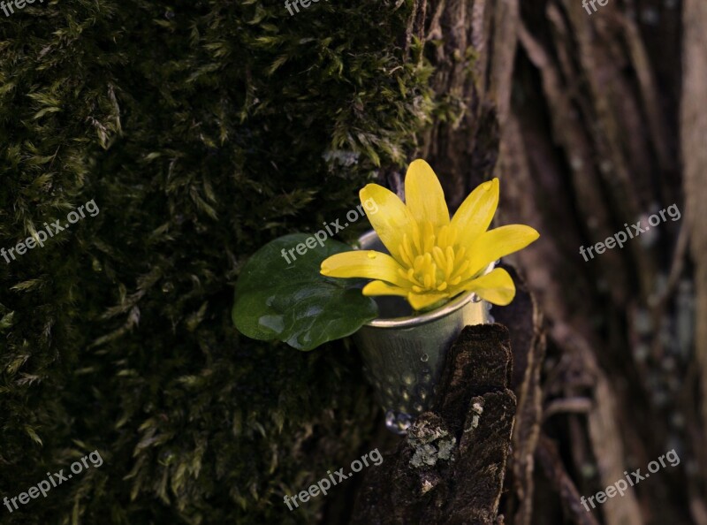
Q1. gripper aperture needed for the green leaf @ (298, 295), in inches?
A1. 0.8 in

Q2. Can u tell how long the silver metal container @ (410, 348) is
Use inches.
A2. 1.1 in

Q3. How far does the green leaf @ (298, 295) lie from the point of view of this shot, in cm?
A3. 14.0 cm

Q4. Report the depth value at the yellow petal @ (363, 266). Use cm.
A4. 13.2 cm

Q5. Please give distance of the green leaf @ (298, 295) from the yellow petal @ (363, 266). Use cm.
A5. 1.3 cm

